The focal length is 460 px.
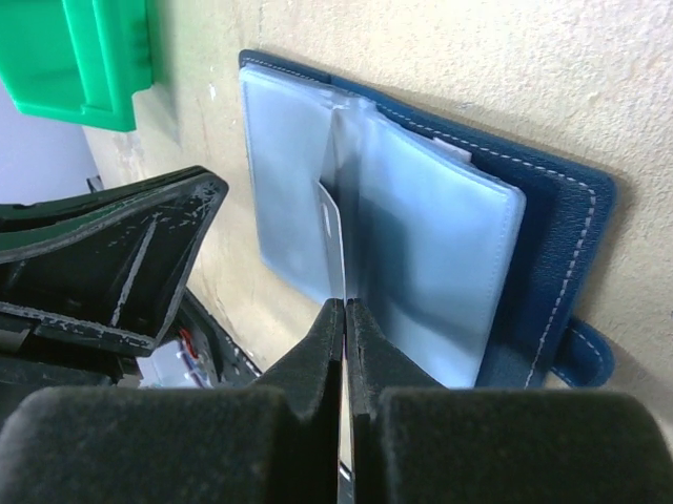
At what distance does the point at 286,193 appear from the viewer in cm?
19.3

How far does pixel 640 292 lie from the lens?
0.337 ft

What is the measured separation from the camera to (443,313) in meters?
0.140

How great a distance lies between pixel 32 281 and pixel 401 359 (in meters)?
0.154

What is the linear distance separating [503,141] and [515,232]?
0.024 metres

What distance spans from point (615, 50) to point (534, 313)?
0.065m

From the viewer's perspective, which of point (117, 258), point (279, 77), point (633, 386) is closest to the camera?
point (633, 386)

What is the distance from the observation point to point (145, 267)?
205 millimetres

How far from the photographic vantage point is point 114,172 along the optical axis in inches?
21.00

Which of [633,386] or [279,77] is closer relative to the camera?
[633,386]

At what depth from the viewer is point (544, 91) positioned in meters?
0.103

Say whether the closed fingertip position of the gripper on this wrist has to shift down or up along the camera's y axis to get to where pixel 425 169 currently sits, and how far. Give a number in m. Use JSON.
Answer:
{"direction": "up", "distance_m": 0.041}

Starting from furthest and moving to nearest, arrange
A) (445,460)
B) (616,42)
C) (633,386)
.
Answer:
(633,386)
(616,42)
(445,460)

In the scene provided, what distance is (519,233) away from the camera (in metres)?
0.117

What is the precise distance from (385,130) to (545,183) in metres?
0.050

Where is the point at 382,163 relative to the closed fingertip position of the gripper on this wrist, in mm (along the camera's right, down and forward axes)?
(11, -45, -7)

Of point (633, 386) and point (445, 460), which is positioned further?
point (633, 386)

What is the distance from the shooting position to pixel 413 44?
0.420 feet

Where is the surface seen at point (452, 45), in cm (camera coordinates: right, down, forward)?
(3.0, -5.4, 11.8)

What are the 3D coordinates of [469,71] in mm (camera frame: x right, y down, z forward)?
(34, -46, 117)

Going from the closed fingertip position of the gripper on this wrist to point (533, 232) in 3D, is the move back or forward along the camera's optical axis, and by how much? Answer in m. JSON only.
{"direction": "back", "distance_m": 0.036}

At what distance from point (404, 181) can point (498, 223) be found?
3.4 centimetres

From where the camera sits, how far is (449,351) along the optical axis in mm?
144

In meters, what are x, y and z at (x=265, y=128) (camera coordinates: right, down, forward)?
(-0.028, -0.050, 0.186)

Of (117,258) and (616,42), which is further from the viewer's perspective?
(117,258)

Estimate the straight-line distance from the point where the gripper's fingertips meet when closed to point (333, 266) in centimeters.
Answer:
3.2
